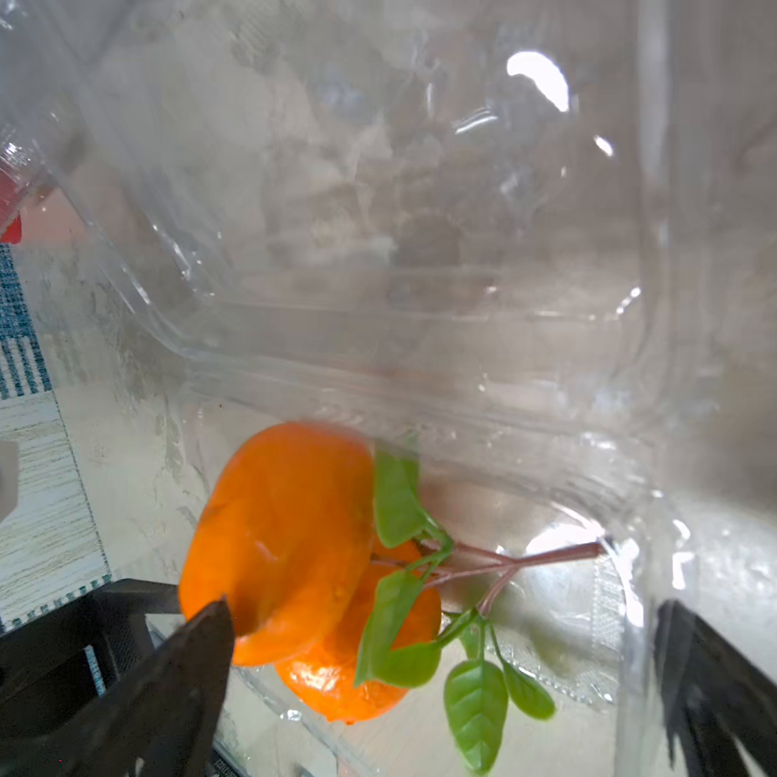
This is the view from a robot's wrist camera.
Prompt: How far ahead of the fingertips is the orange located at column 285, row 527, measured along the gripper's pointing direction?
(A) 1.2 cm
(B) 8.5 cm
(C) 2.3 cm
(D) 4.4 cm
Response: C

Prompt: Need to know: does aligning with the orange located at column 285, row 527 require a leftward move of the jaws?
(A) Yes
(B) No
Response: A

